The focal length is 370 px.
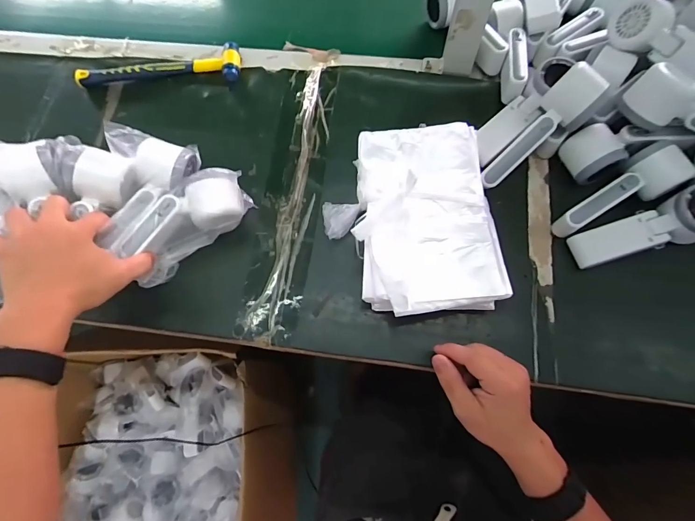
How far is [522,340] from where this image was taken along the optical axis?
0.428 meters

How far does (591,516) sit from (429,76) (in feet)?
1.807

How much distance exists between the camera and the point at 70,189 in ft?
1.304

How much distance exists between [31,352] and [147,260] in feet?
0.423

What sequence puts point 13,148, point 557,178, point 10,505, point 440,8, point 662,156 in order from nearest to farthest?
point 10,505 → point 13,148 → point 662,156 → point 557,178 → point 440,8

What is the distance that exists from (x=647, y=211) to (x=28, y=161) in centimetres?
67.7

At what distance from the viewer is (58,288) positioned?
33.6 centimetres

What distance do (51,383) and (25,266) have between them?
0.352 ft

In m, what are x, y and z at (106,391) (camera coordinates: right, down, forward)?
(-0.612, 0.334, 0.949)

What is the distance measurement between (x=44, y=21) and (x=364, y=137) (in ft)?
5.532

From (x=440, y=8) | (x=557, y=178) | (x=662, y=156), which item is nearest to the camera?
(x=662, y=156)

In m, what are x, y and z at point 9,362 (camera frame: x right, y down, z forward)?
(-0.271, 0.082, 0.300)

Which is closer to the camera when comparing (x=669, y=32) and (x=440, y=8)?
(x=669, y=32)

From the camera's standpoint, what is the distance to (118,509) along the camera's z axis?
2.550 ft

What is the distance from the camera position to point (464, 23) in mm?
457

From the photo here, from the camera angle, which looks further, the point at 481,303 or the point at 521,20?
the point at 521,20

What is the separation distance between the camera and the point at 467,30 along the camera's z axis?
18.33 inches

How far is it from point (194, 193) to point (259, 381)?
0.622 metres

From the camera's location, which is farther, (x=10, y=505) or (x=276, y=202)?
(x=276, y=202)

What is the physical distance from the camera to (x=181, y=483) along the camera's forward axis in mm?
765

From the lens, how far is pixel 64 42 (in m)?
0.597

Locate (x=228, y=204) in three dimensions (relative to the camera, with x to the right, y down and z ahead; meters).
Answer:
(-0.134, -0.063, 0.421)

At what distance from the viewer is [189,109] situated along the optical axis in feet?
1.792
